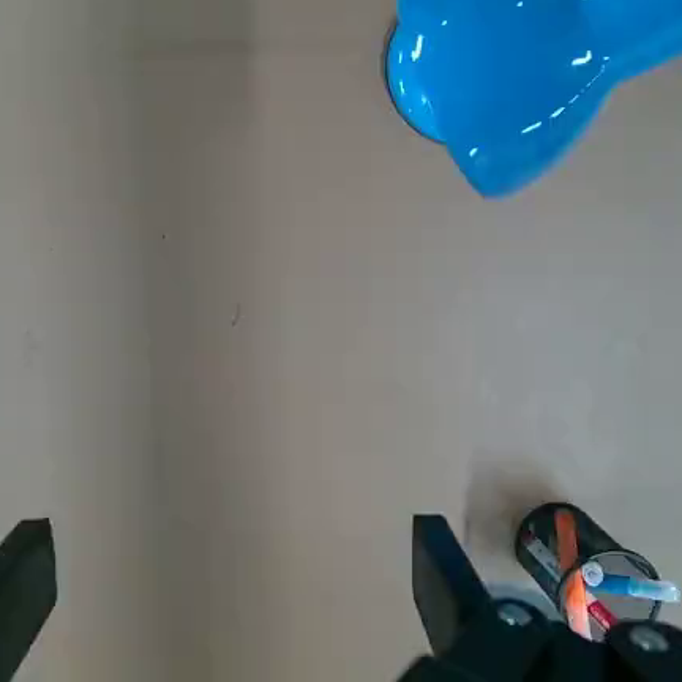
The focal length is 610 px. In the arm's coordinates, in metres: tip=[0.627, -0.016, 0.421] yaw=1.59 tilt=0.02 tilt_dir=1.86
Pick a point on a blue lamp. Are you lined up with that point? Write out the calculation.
Blue lamp: at (510, 49)
Spot straight below the gripper: (255, 315)
Offset right in the image ≈ 0.104 m
Offset up in the image ≈ 0.142 m
Image right, in the arm's axes = (cos(yaw), sin(yaw)) = (cos(1.59), sin(1.59)) = (-0.019, 1.000)
Image up, in the arm's axes = (-sin(yaw), cos(yaw)) = (-1.000, -0.019)
Move = offset right × image right + offset up × image up = 0.104 × (-0.019, 1.000) + 0.142 × (-1.000, -0.019) = (-0.144, 0.101) m
New position = tip + move = (0.627, -0.016) + (-0.144, 0.101) = (0.483, 0.085) m
Length of the move = √((-0.144)² + 0.101²) = 0.176 m
Lined up (within 0.02 m)? 0.176 ≥ 0.02, so no
